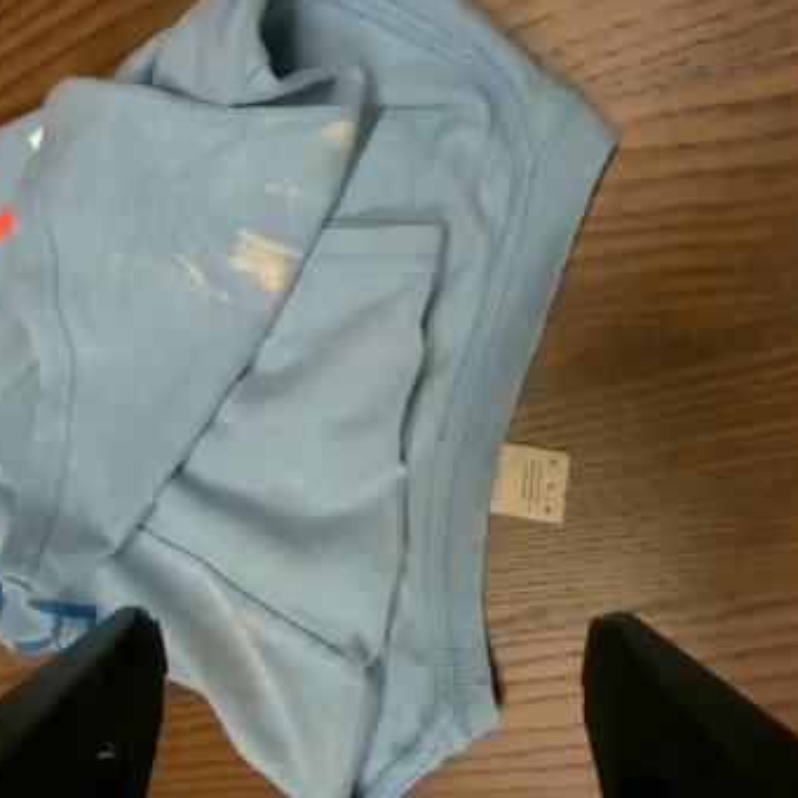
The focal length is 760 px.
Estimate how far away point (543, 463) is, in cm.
25.6
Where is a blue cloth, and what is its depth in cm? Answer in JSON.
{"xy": [99, 372], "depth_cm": 28.0}
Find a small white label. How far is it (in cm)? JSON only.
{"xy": [531, 472], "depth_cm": 25.8}
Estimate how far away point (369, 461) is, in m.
0.27
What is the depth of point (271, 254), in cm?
24.8
